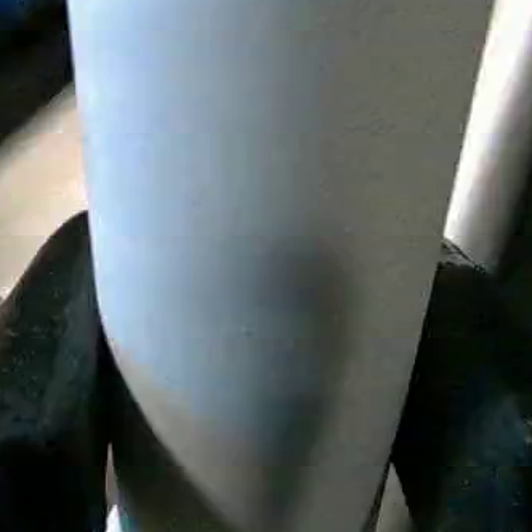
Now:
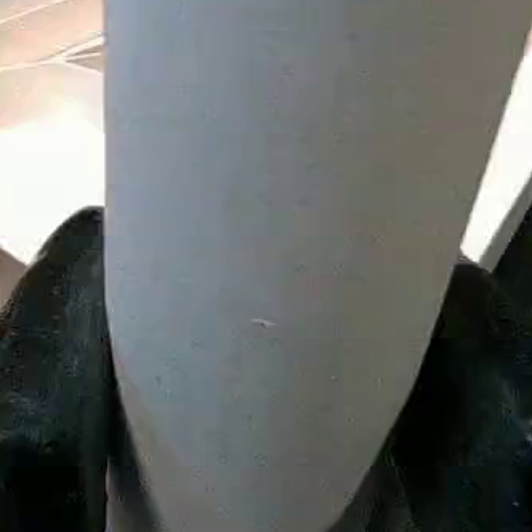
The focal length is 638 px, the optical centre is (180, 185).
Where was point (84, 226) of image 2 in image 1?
on the gripper
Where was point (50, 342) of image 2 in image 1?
on the gripper
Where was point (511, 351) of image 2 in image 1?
on the gripper
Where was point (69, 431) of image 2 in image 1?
on the gripper
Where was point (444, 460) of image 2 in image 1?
on the gripper
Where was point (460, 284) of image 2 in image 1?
on the gripper
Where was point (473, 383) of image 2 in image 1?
on the gripper
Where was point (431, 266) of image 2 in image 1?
on the gripper
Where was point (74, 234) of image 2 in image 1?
on the gripper
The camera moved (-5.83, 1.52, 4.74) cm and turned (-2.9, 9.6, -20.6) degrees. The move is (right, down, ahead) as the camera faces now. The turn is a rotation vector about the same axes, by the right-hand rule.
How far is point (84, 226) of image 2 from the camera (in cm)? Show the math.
Match in image 1: it moves with the camera, so can't triangulate
Depth by eye ~ 8.3 cm
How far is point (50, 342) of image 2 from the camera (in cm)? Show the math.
Match in image 1: it moves with the camera, so can't triangulate
Depth by eye ~ 6.5 cm
